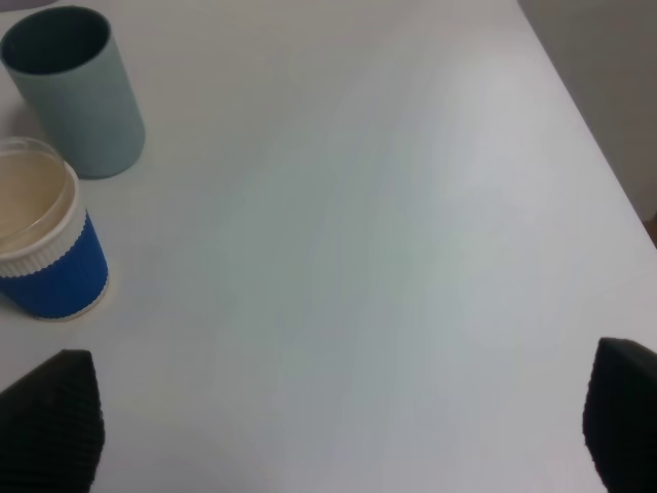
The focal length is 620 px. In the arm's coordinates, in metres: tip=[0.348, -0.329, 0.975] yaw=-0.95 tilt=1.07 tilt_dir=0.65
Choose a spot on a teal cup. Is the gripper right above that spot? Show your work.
Teal cup: pixel (72, 92)
Spot straight below the gripper: below the image
Gap right in the image ≈ -0.167 m
Gap up in the image ≈ 0.269 m
Image right, in the arm's axes = (cos(yaw), sin(yaw)) = (cos(-0.95), sin(-0.95)) = (0.582, -0.813)
Image up, in the arm's axes = (-sin(yaw), cos(yaw)) = (0.813, 0.582)
Move = gap right × image right + gap up × image up = -0.167 × (0.582, -0.813) + 0.269 × (0.813, 0.582) = (0.122, 0.292) m
New position = tip + move = (0.348, -0.329) + (0.122, 0.292) = (0.470, -0.037) m
Length of the move = √(0.122² + 0.292²) = 0.316 m
Lined up (within 0.02 m)? 0.316 ≥ 0.02, so no
